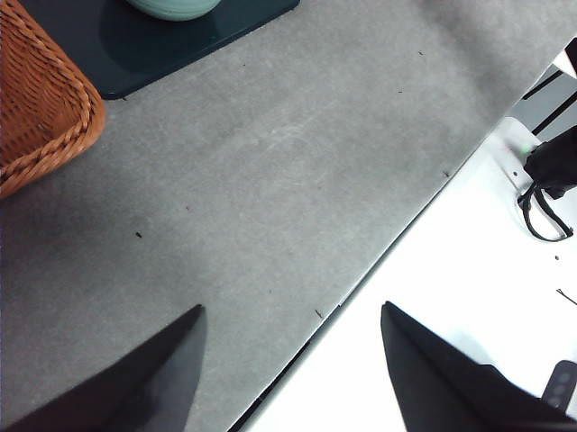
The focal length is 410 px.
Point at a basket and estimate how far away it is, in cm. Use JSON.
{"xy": [41, 108], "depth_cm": 30.1}
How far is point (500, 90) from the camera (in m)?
0.528
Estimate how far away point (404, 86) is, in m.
0.472
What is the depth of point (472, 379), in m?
0.079
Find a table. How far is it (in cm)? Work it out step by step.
Position in the image: (270, 162)
Edges: (150, 85), (363, 274)
Size in the image = √((363 - 150)² + (274 - 85)²) = 285 px
Real size ≈ 25.5 cm
Depth = focal length × real size / size in the image = 410 × 25.5 / 285 = 36.7 cm
